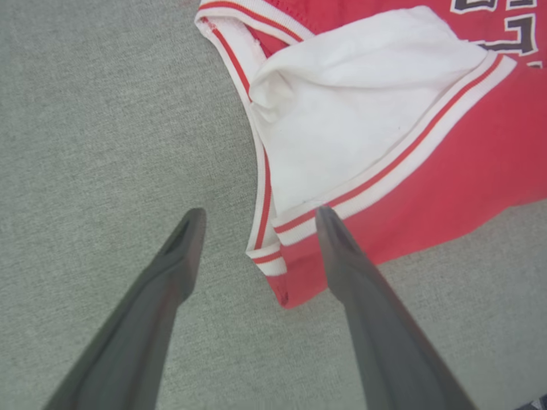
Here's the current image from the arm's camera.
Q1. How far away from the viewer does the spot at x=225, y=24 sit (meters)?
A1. ~0.158 m

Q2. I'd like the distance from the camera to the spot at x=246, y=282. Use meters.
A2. ~0.164 m

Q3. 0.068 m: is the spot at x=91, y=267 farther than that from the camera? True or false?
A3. true

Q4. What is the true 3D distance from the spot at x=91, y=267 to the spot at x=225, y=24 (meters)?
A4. ~0.162 m

